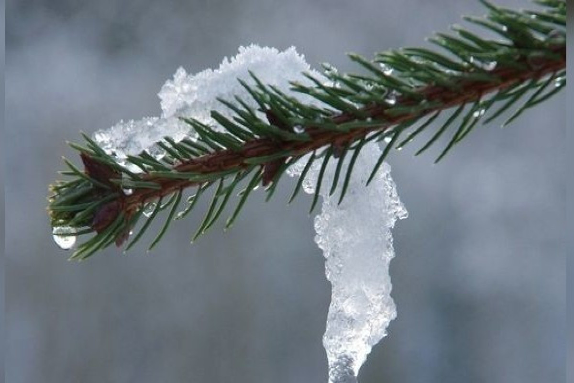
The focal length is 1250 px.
- Need depth of the icy clump at (205, 98) from the camera. Give it in millimetres. Tell me briefly.
- About 292 millimeters from the camera.
